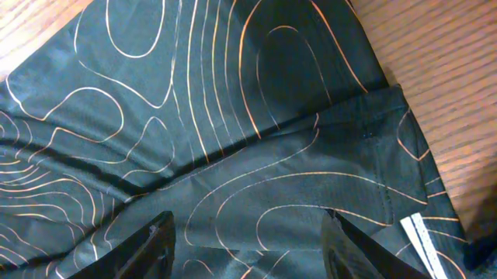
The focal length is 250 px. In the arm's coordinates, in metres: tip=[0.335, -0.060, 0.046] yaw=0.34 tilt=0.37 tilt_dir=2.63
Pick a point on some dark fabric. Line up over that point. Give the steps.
Dark fabric: at (210, 111)
Going straight down, the gripper lands at: (267, 188)
Error right in the image ≈ -0.037 m
Error up in the image ≈ 0.042 m
Image right, in the arm's axes = (cos(yaw), sin(yaw)) = (cos(0.34), sin(0.34)) = (0.943, 0.333)
Image up, in the arm's axes = (-sin(yaw), cos(yaw)) = (-0.333, 0.943)
Move = error right × image right + error up × image up = -0.037 × (0.943, 0.333) + 0.042 × (-0.333, 0.943) = (-0.049, 0.027) m
Target = tip + move = (0.335, -0.060) + (-0.049, 0.027) = (0.286, -0.033) m
Length of the move = √((-0.049)² + 0.027²) = 0.056 m
Lined up already (within 0.02 m)? 0.056 ≥ 0.02, so no
